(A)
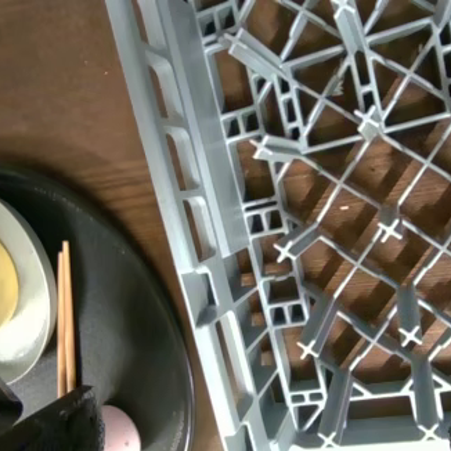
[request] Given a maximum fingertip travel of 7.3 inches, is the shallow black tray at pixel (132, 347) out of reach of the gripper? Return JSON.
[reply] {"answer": true}
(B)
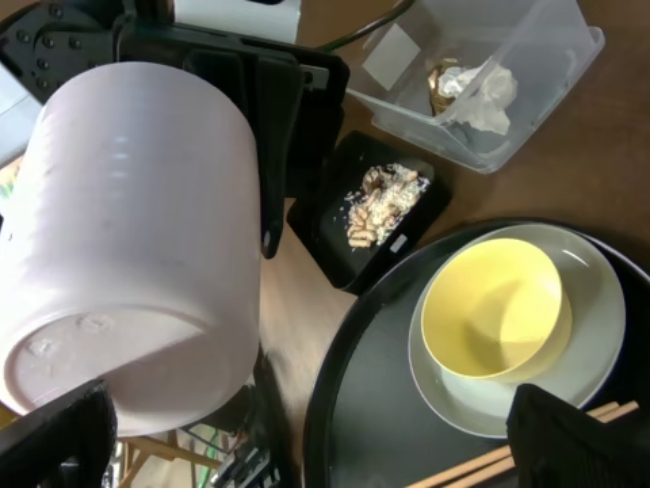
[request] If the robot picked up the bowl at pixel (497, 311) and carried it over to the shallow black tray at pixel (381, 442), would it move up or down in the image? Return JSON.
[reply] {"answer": "down"}
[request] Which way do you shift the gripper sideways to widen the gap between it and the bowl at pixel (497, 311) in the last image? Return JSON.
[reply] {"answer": "left"}
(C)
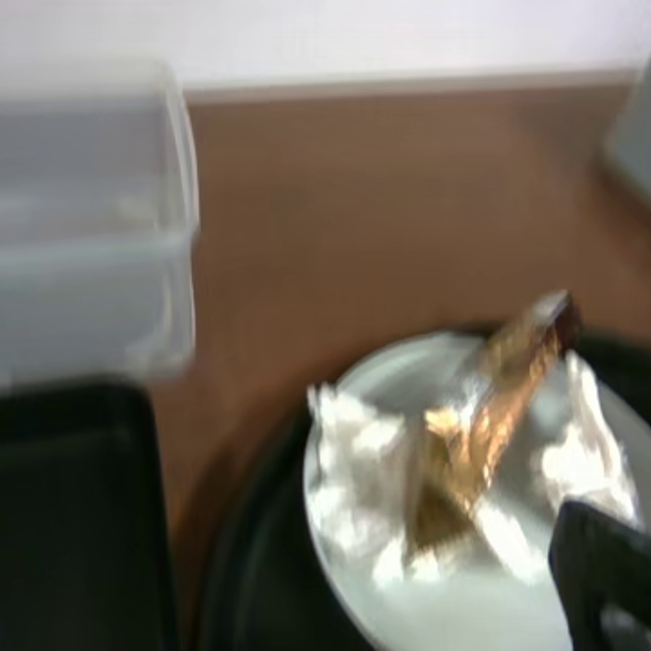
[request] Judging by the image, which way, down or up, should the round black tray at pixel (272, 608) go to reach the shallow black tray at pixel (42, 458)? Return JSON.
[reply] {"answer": "up"}
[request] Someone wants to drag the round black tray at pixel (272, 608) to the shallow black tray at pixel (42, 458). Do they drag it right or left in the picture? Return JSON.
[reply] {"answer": "left"}
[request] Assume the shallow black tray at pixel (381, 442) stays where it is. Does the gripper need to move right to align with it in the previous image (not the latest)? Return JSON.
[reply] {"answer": true}
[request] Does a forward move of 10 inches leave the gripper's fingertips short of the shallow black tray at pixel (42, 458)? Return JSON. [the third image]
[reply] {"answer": false}
